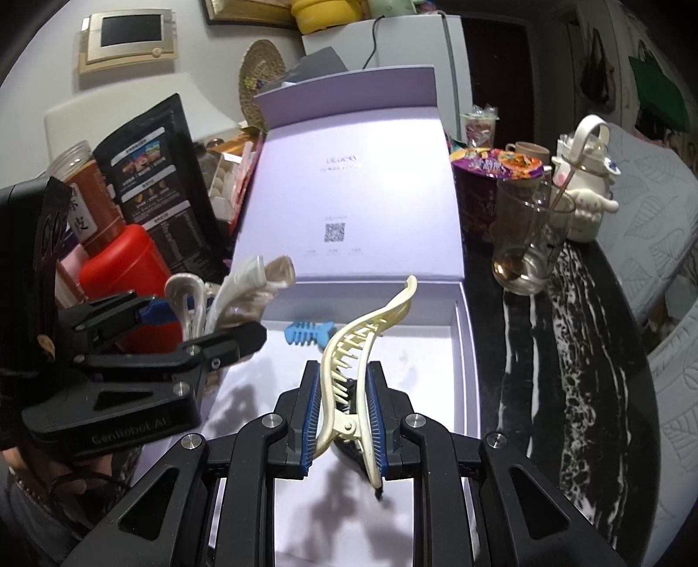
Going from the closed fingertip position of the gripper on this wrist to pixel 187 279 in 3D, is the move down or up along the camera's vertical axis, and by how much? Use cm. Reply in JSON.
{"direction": "up", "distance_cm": 4.8}

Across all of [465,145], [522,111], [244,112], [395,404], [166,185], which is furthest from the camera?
[522,111]

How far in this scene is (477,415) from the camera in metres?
0.128

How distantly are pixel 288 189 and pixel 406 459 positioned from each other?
0.269 meters

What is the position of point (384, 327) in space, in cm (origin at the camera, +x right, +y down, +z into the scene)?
(2.1, 1.5, 13.6)

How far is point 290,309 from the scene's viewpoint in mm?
263

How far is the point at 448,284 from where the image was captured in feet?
0.670

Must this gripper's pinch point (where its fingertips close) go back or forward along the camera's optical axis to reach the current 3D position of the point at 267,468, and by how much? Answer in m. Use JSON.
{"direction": "back", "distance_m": 0.067}

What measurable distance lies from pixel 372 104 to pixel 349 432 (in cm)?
33.5

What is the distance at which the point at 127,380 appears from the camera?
0.085 m

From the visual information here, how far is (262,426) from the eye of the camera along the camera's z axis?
0.239 ft

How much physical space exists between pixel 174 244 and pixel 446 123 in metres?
0.808

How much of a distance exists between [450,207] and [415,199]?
0.106 ft

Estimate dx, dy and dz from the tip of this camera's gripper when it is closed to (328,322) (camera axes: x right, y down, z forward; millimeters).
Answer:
(-16, -13, 127)

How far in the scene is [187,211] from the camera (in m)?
0.275

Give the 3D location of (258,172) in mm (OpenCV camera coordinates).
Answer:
(-101, -149, 284)

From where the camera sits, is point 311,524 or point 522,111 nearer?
point 311,524

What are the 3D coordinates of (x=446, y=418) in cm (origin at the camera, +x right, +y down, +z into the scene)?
(7.8, 9.1, 17.8)

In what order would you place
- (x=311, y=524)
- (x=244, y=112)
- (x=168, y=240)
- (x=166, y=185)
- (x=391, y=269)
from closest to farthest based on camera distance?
(x=311, y=524)
(x=391, y=269)
(x=166, y=185)
(x=168, y=240)
(x=244, y=112)

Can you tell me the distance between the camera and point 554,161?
0.259 m

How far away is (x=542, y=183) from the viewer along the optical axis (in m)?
0.215

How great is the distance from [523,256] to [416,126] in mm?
181

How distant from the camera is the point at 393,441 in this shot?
0.070 metres

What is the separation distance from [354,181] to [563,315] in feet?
0.865

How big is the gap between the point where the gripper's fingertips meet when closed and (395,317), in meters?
0.037

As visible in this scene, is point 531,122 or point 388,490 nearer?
point 388,490

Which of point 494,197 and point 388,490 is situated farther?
point 494,197
